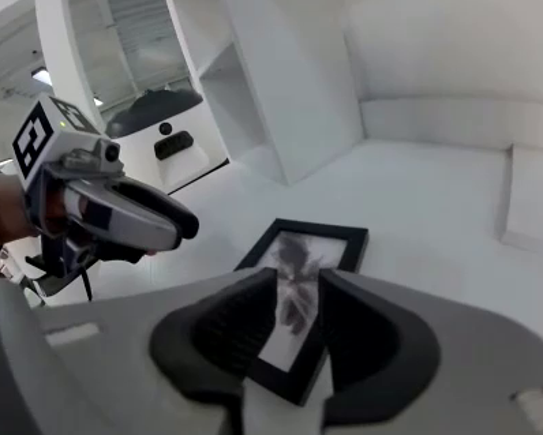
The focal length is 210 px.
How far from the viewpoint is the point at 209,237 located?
1.027 ft

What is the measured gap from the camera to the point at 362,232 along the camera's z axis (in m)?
0.20

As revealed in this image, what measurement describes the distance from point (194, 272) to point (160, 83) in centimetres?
541.2

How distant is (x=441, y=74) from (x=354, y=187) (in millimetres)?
249

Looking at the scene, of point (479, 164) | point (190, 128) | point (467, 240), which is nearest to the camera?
point (467, 240)

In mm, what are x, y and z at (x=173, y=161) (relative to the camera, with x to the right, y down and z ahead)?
(-424, -224, 829)

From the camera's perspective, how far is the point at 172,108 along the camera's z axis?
2.512 ft

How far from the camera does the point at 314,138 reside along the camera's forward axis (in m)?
0.34

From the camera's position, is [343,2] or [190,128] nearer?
[343,2]

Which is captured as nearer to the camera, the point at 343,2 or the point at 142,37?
the point at 343,2

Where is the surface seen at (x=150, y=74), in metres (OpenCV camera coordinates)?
(-2.809, -2.976, 3.550)

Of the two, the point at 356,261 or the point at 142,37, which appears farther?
the point at 142,37

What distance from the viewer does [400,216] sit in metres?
0.21

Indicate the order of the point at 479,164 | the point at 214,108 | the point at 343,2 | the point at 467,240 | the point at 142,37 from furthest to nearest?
the point at 142,37, the point at 214,108, the point at 343,2, the point at 479,164, the point at 467,240

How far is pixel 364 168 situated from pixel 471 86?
22.6 centimetres

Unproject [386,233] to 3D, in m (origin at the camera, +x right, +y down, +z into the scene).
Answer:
(0.119, 0.021, 0.199)

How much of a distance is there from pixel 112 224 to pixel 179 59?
539.6 centimetres

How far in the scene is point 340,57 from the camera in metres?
0.30

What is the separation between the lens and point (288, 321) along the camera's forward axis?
16.7 cm

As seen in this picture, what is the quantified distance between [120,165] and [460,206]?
1.252ft

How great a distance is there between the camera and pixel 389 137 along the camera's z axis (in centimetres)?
35.9

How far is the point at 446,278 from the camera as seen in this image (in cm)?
13.7

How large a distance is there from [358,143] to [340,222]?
250mm
